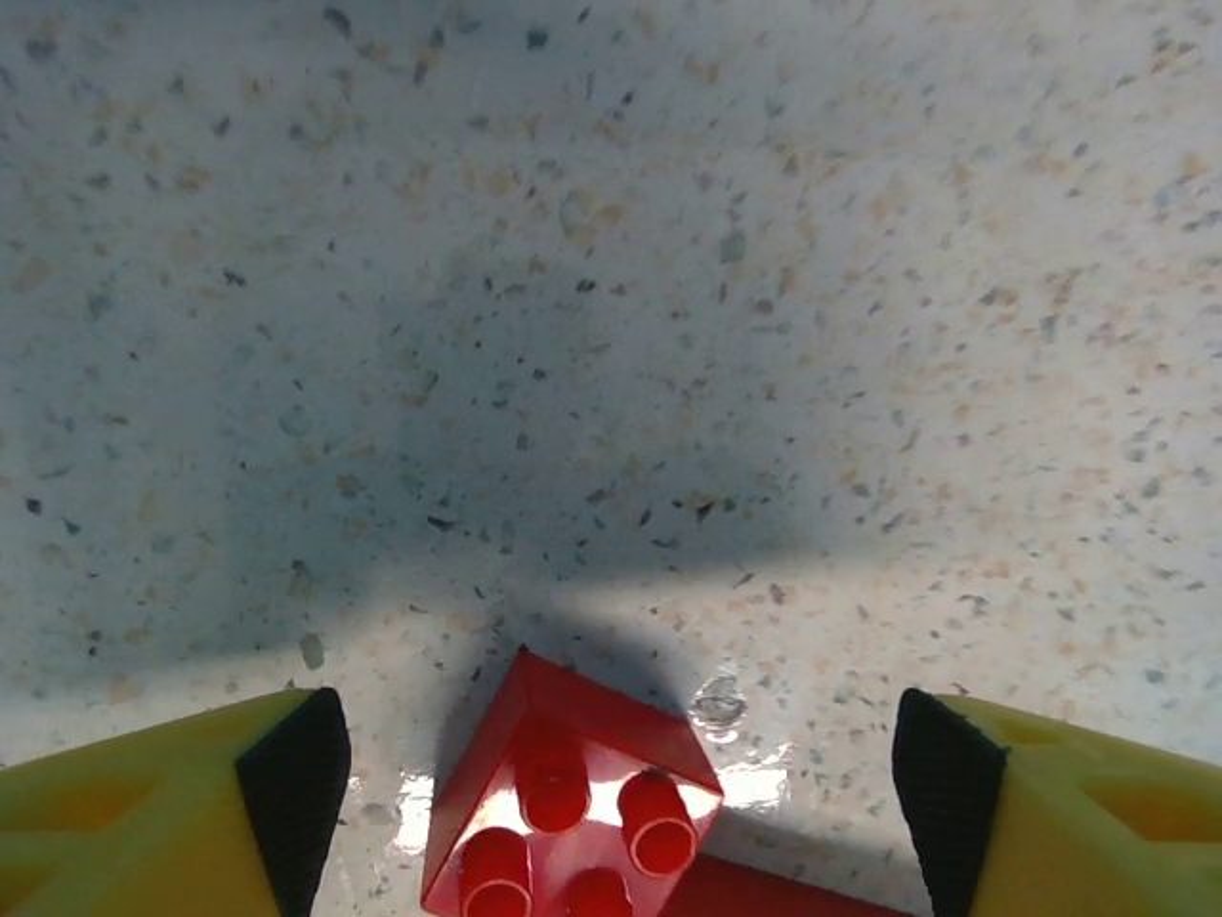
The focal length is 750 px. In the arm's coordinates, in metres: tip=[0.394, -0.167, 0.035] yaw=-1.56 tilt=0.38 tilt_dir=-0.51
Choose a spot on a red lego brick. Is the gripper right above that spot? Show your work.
Red lego brick: at (566, 812)
Where the gripper would land: (600, 676)
Gap right in the image: about -0.006 m
Gap up in the image: about -0.013 m
Image right, in the arm's axes = (cos(yaw), sin(yaw)) = (cos(-1.56), sin(-1.56)) = (0.011, -1.000)
Image up, in the arm's axes = (-sin(yaw), cos(yaw)) = (1.000, 0.011)
Move = gap right * image right + gap up * image up = -0.006 * (0.011, -1.000) + (-0.013) * (1.000, 0.011) = (-0.013, 0.006) m
Goal = tip + move = (0.394, -0.167) + (-0.013, 0.006) = (0.381, -0.161) m
Distance to move = sqrt((-0.013)^2 + 0.006^2) = 0.014 m
Lined up (within 0.02 m)? 0.014 < 0.02, so yes
